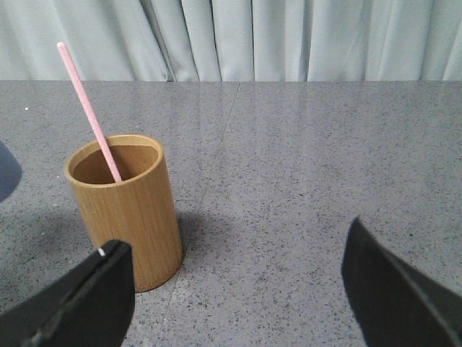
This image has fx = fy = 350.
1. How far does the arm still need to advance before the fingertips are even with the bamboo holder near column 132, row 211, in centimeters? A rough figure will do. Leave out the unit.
16
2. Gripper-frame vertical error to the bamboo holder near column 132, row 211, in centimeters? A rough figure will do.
7 down
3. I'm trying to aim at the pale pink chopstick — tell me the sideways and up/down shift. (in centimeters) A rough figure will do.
15 to the left, then 6 up
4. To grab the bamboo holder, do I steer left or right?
left
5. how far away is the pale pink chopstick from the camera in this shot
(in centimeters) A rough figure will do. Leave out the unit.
31
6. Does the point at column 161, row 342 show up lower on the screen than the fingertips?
yes
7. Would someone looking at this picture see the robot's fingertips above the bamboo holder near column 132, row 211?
no
